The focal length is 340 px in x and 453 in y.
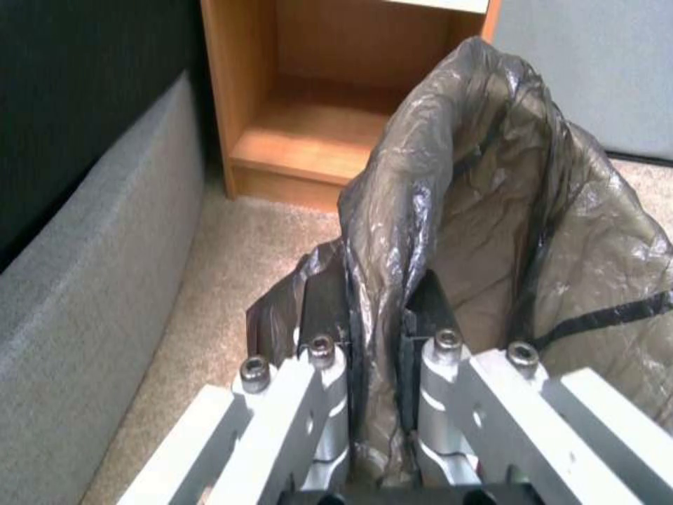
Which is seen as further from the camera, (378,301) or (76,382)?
(76,382)

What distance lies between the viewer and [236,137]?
0.564 m

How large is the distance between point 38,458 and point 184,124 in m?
0.310

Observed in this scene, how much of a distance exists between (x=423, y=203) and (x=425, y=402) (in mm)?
52

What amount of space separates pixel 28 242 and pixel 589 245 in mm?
382

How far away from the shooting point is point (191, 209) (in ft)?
1.596

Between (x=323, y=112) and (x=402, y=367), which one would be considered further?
(x=323, y=112)

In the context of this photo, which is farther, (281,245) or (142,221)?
(281,245)

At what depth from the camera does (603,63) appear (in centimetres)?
62.2

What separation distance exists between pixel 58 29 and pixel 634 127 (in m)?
0.902

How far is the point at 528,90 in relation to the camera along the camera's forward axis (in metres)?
0.171

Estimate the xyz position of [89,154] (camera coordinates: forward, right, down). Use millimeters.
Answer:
(312, -225, -70)

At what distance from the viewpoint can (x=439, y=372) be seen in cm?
9.5

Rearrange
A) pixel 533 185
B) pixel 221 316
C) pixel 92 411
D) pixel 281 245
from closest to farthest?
pixel 533 185 < pixel 92 411 < pixel 221 316 < pixel 281 245

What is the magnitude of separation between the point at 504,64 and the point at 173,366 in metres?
0.402

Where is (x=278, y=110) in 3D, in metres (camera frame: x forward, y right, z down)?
(0.641, -0.105, -0.203)

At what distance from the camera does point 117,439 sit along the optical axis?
0.355 metres

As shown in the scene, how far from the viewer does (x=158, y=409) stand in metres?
0.377

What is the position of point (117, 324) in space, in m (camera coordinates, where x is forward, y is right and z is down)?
(0.337, -0.215, 0.051)

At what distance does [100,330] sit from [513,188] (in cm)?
34.8

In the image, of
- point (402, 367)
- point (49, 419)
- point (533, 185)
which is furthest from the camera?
point (49, 419)

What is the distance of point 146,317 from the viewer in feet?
1.274

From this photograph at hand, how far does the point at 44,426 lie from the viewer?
26.3cm
